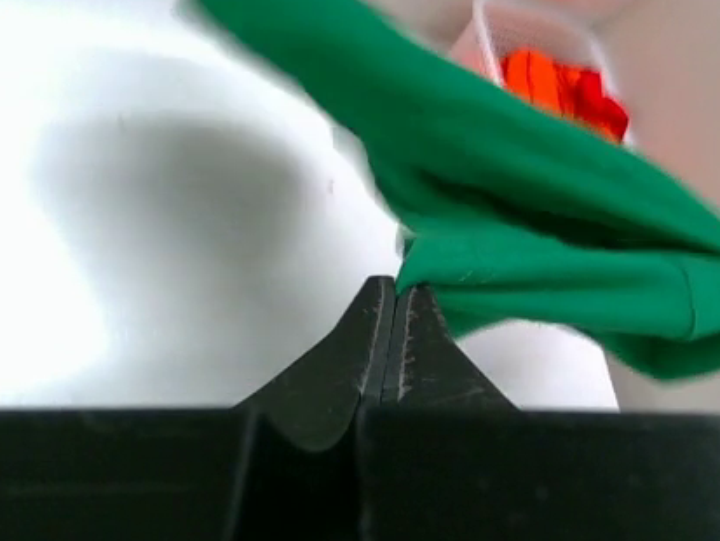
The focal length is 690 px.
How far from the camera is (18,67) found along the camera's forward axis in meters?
0.539

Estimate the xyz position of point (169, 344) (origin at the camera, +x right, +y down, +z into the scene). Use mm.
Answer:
(-145, 56, 550)

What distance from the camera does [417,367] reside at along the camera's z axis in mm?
95

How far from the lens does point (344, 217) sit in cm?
69.1

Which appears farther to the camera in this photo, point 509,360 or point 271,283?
point 509,360

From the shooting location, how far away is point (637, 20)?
87.7cm

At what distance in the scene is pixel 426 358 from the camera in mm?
98

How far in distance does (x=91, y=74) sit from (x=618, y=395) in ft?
2.377

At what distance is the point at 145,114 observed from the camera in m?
0.592

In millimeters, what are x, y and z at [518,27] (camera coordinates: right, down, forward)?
(204, -313, 846)

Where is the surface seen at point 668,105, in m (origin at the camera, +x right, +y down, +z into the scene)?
(0.406, -0.216, 0.852)

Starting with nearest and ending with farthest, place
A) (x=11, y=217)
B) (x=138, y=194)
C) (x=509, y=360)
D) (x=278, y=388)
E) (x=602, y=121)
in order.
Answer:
(x=278, y=388) → (x=11, y=217) → (x=138, y=194) → (x=509, y=360) → (x=602, y=121)

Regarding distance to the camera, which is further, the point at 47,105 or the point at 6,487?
the point at 47,105

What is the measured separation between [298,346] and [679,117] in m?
0.581

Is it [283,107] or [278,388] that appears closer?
[278,388]

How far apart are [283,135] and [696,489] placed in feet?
2.180

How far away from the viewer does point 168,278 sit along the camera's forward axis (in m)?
0.564

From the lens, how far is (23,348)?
0.489 metres

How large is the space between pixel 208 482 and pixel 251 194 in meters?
0.609

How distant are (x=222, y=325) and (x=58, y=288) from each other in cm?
12.7

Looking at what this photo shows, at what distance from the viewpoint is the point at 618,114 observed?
0.879 meters

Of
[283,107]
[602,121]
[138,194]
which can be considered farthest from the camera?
[602,121]
